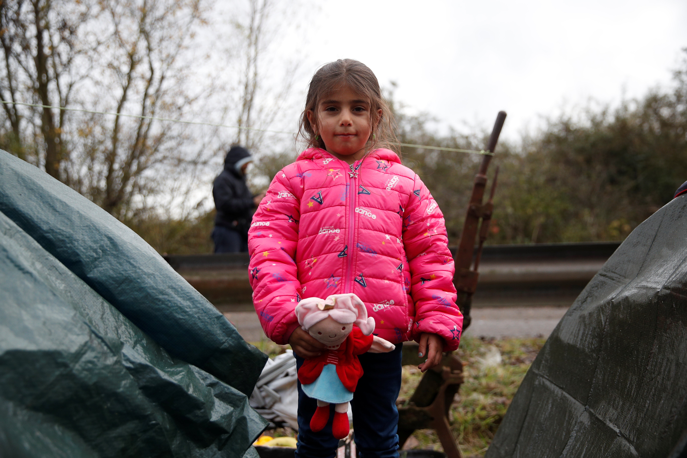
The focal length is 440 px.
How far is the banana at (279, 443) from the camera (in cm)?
202.0
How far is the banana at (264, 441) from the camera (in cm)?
205.1
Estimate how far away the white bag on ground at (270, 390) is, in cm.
212.9
